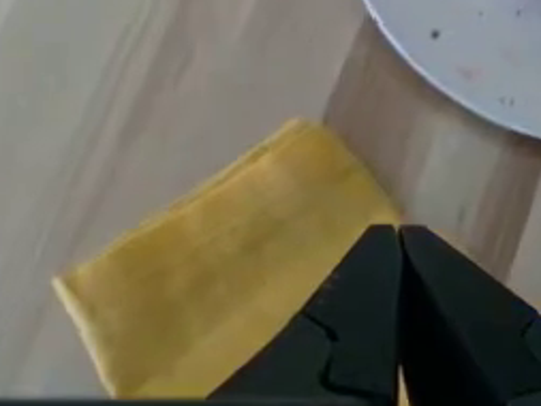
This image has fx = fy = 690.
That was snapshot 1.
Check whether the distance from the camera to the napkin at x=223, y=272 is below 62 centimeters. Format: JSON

{"answer": true}

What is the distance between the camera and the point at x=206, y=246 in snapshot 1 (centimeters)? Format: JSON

{"answer_cm": 25.0}

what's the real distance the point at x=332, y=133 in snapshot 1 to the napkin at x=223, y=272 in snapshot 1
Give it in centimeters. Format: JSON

{"answer_cm": 6.4}

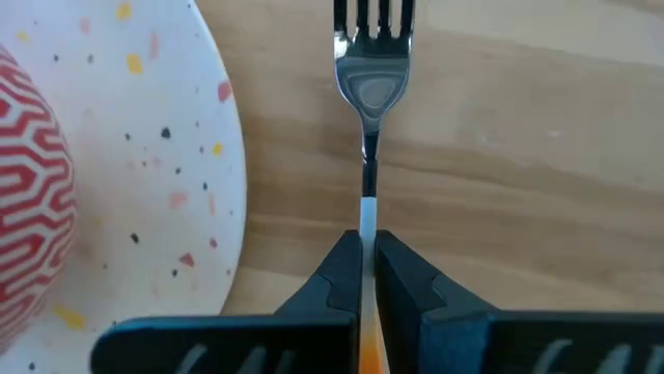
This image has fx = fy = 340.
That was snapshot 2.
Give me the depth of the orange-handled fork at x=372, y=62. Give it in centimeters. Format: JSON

{"answer_cm": 9.8}

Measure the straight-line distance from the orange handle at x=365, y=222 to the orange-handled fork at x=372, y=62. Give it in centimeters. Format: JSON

{"answer_cm": 4.7}

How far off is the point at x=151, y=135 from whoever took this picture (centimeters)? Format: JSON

{"answer_cm": 11.3}

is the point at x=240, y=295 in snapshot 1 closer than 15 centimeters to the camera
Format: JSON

{"answer": false}

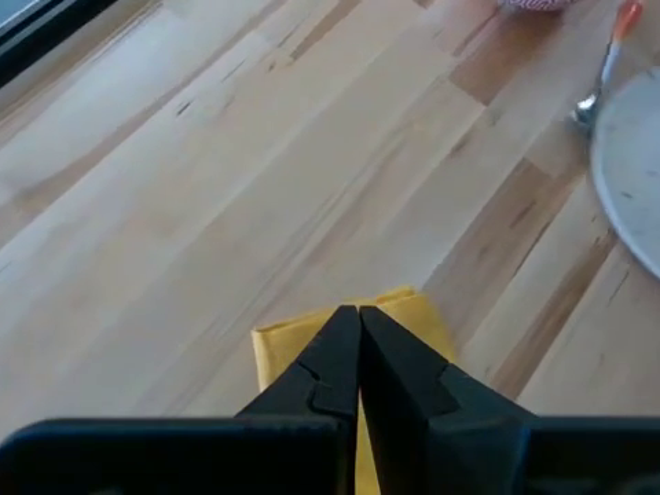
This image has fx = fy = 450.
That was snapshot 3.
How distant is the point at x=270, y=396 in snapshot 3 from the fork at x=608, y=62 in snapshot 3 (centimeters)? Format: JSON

{"answer_cm": 42.4}

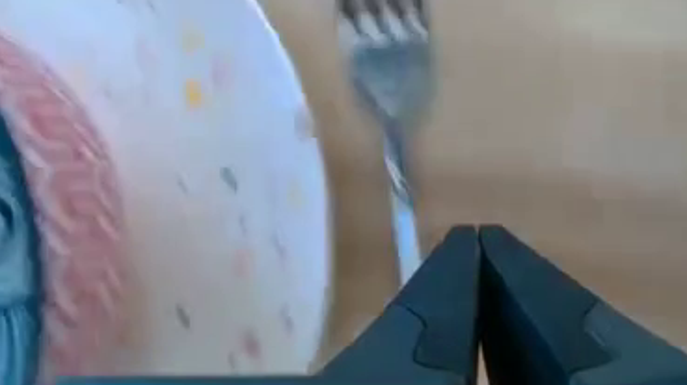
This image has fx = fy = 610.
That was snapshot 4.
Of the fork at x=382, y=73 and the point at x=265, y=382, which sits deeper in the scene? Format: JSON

{"answer": "fork at x=382, y=73"}

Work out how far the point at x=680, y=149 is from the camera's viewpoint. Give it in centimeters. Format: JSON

{"answer_cm": 13.9}

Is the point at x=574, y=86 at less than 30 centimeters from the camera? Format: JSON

{"answer": true}

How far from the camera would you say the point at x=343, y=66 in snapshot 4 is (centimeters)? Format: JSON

{"answer_cm": 15.8}

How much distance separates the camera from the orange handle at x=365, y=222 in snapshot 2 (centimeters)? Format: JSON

{"answer_cm": 10.3}

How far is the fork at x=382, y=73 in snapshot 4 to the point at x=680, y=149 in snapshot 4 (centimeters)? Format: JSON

{"answer_cm": 7.7}

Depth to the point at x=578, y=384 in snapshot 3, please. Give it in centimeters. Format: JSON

{"answer_cm": 28.4}

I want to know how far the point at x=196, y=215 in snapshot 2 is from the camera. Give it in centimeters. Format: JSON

{"answer_cm": 11.6}

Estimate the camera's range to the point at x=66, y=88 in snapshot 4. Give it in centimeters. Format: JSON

{"answer_cm": 17.4}

